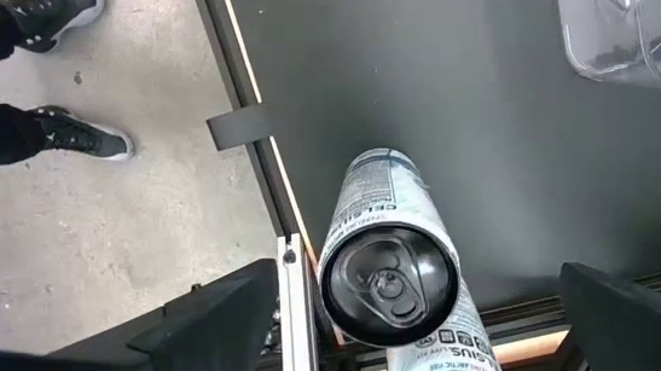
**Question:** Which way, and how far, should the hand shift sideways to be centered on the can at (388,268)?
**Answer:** left: 0.8 cm

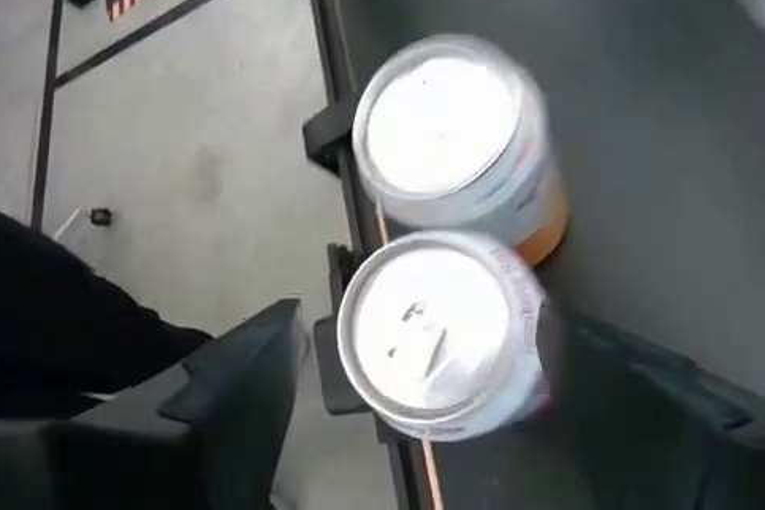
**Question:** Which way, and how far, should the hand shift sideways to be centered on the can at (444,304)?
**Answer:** right: 1.0 cm

